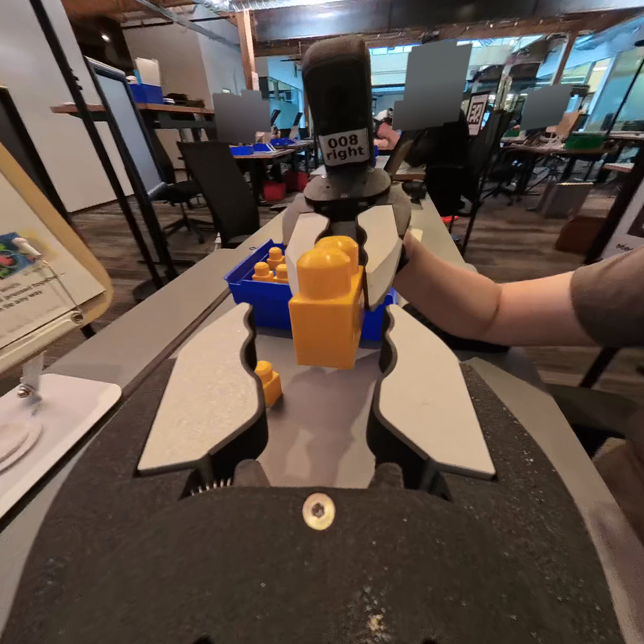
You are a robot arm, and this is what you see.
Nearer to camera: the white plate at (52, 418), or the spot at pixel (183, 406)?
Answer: the spot at pixel (183, 406)
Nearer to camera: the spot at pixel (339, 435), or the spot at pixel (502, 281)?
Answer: the spot at pixel (339, 435)
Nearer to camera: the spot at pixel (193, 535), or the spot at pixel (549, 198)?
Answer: the spot at pixel (193, 535)
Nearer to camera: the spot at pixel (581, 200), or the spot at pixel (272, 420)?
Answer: the spot at pixel (272, 420)
